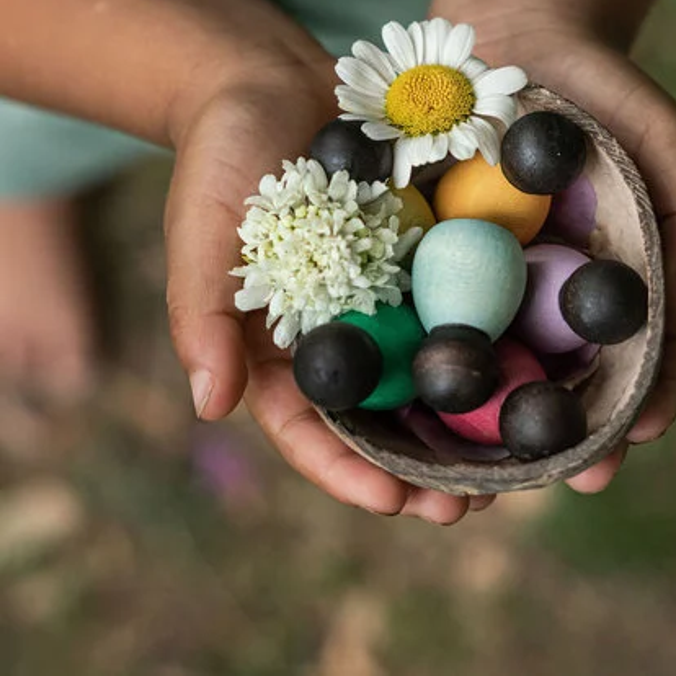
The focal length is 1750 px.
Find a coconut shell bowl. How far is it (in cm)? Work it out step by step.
Pixel: (461, 271)
Opposite edges: (360, 43), (555, 480)
Span in the image = √((555 − 360)² + (480 − 43)²) = 479 px
True span ≈ 10.6 cm
Depth = focal length × true span / span in the image = 1750 × 10.6 / 479 = 38.7 cm
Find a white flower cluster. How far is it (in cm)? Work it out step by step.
Pixel: (320, 249)
Opposite edges: (235, 293), (400, 208)
Span in the image = √((400 − 235)² + (293 − 208)²) = 186 px
True span ≈ 4.0 cm
Depth = focal length × true span / span in the image = 1750 × 4.0 / 186 = 37.6 cm
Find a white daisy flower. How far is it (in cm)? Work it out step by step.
Pixel: (428, 93)
Opposite edges: (337, 74), (515, 115)
Span in the image = √((515 − 337)² + (115 − 74)²) = 183 px
True span ≈ 4.1 cm
Depth = focal length × true span / span in the image = 1750 × 4.1 / 183 = 39.2 cm
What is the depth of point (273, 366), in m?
0.404
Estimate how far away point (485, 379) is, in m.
0.368
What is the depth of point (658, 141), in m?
0.410
